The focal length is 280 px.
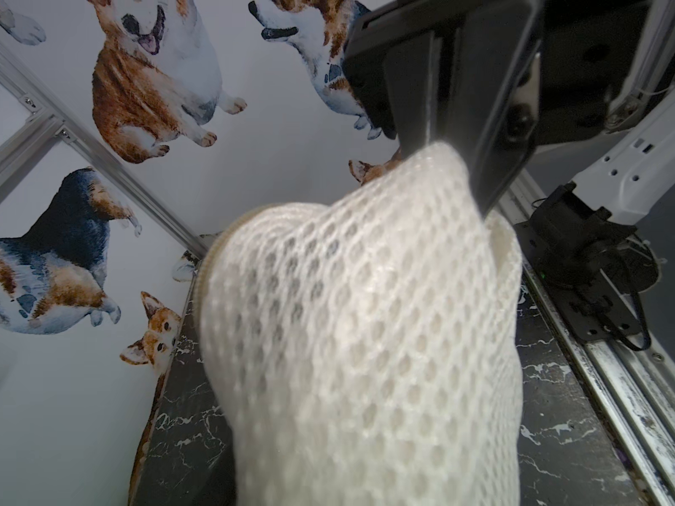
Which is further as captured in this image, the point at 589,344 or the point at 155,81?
the point at 155,81

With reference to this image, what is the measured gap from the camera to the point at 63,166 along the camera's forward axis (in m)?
0.509

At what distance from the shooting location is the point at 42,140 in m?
0.463

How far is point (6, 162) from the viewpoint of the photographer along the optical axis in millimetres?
405

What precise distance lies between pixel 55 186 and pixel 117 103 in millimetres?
186

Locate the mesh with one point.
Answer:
(360,342)

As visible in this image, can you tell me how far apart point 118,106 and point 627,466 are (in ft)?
2.978

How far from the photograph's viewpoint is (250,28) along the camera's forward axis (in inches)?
17.70

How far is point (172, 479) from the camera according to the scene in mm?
474

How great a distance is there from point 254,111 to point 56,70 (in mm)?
344

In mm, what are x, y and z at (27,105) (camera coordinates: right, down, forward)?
(-554, -247, 461)

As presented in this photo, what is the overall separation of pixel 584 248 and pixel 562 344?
13.7 centimetres

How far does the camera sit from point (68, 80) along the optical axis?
18.63 inches

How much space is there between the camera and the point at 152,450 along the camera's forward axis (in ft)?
1.684

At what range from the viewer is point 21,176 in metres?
0.439

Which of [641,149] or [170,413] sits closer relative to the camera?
[641,149]

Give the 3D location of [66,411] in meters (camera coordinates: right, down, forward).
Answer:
(-0.440, 0.242, 0.434)
